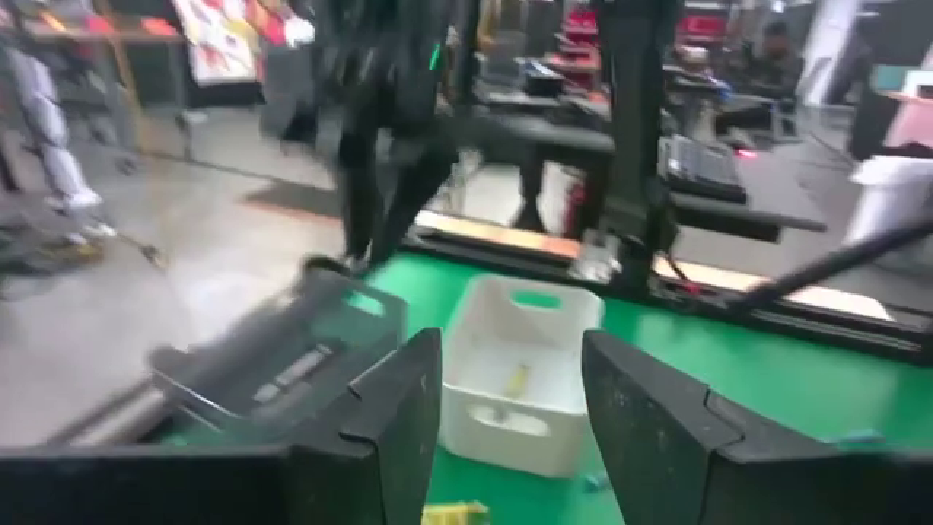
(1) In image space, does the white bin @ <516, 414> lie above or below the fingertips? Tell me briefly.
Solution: The white bin @ <516, 414> appears below the fingertips in the image.
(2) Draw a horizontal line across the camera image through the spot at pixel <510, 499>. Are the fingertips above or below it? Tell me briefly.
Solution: In the camera image, the fingertips are above the spot at pixel <510, 499>.
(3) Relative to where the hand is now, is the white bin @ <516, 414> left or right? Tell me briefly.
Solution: To bring the tool in line with the white bin @ <516, 414>, nudge it right.
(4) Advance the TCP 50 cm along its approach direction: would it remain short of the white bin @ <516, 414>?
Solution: No
